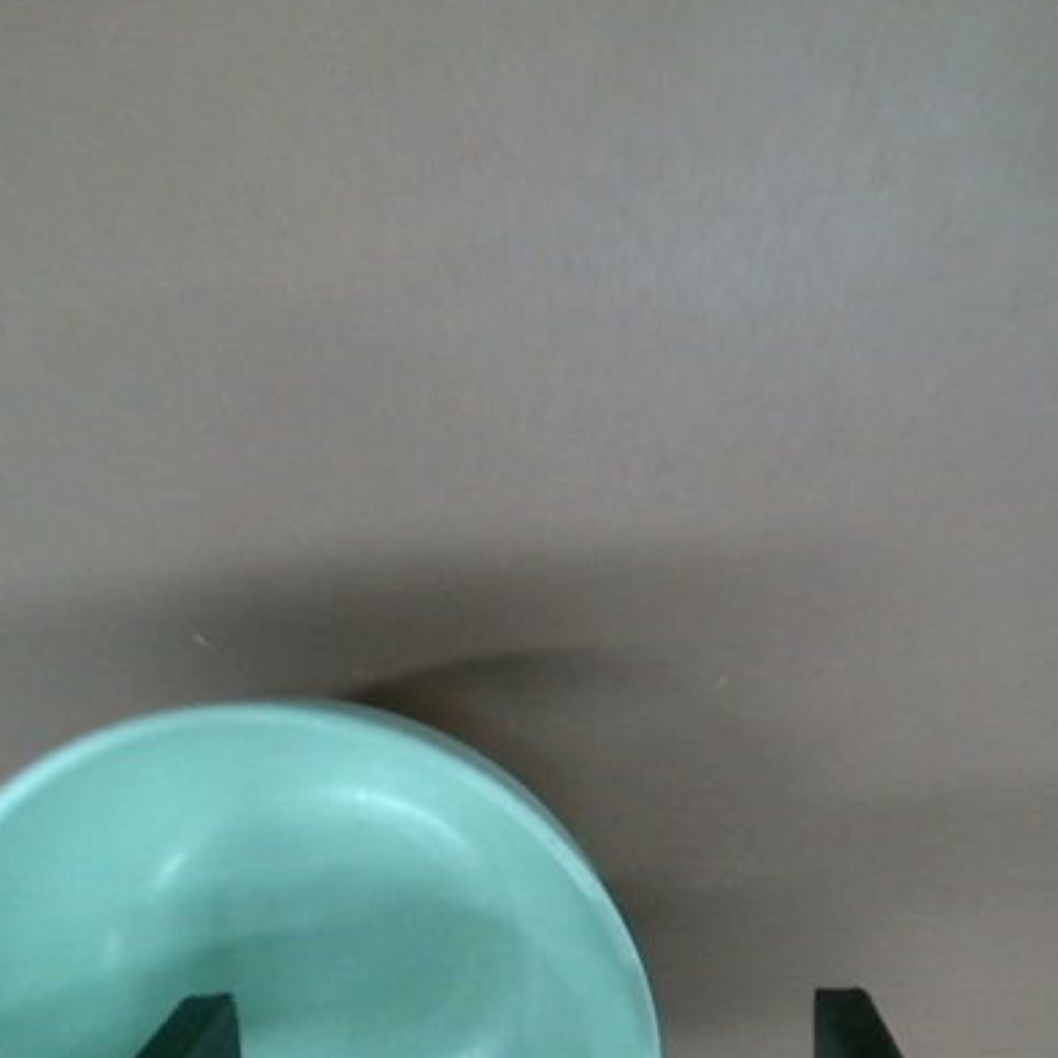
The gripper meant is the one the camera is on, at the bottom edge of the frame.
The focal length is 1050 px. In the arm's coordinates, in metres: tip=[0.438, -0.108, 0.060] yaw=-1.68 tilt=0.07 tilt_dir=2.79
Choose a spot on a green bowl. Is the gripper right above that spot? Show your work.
Green bowl: at (423, 956)
Going straight down, the gripper lands at: (541, 911)
Gap right in the picture ≈ -0.025 m
Gap up in the picture ≈ -0.016 m
Picture right, in the arm's axes = (cos(yaw), sin(yaw)) = (cos(-1.68), sin(-1.68)) = (-0.109, -0.994)
Picture up, in the arm's axes = (-sin(yaw), cos(yaw)) = (0.994, -0.109)
Move = gap right · picture right + gap up · picture up = -0.025 · (-0.109, -0.994) + (-0.016) · (0.994, -0.109) = (-0.013, 0.027) m
New position = tip + move = (0.438, -0.108) + (-0.013, 0.027) = (0.425, -0.081) m
Distance to move = √((-0.013)² + 0.027²) = 0.030 m
Lined up (within 0.02 m)? 0.030 ≥ 0.02, so no
